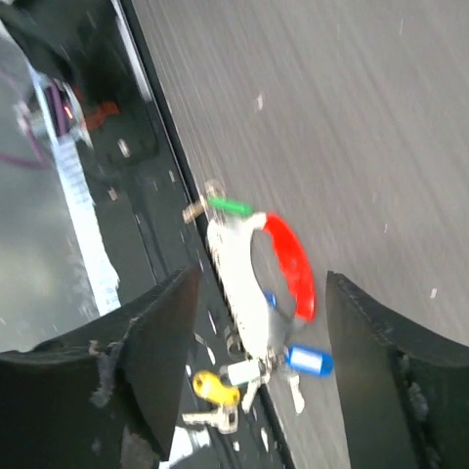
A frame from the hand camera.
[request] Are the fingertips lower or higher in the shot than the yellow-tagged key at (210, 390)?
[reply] higher
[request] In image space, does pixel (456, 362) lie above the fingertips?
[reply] no
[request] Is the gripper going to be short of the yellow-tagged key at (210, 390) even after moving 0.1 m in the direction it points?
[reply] no
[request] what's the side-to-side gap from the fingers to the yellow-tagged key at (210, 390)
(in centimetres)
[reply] left: 5.3 cm
